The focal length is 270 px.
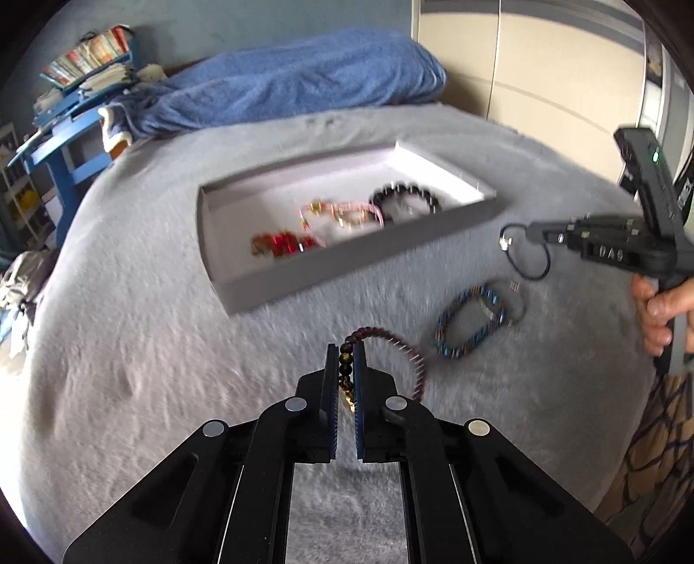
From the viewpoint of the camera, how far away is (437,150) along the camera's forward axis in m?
0.456

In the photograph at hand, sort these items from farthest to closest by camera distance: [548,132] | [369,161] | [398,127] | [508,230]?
[548,132] → [398,127] → [369,161] → [508,230]

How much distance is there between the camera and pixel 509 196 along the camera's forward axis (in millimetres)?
329

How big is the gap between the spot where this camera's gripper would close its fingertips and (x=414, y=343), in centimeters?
5.9

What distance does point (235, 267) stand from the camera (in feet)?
0.717

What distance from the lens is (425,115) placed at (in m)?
0.733

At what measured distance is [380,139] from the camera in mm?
497

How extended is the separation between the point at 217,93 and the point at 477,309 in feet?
3.401

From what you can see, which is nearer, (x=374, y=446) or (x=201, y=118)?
(x=374, y=446)

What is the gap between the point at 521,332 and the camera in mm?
170

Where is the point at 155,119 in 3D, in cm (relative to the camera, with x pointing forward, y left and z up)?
(60.6, 65.9, 57.4)

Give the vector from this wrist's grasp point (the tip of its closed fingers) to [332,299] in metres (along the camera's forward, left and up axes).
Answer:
(0.065, 0.010, 0.025)

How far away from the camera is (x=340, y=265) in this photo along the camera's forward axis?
20.2 cm

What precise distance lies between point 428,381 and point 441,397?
0.044 ft

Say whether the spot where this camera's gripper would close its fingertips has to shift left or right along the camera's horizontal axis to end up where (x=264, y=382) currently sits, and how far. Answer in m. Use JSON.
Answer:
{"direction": "left", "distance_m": 0.050}

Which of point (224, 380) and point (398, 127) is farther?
point (398, 127)

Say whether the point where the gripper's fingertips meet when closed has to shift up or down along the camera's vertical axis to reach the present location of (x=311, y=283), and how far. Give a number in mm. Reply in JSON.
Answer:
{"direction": "up", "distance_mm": 38}

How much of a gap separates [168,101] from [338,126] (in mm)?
675

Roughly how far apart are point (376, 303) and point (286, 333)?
67 millimetres

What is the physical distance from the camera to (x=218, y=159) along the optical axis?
44.2 centimetres

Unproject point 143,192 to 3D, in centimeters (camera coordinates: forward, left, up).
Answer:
(36.3, 37.4, 17.3)

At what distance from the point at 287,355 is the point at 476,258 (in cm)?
18.3

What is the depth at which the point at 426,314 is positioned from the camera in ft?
0.607

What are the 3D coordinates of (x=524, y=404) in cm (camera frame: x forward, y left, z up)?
(13.1, -11.2, -7.4)

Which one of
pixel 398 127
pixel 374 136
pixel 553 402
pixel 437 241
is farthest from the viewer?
pixel 398 127

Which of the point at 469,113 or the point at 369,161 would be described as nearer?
the point at 369,161

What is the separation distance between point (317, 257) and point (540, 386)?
181 millimetres
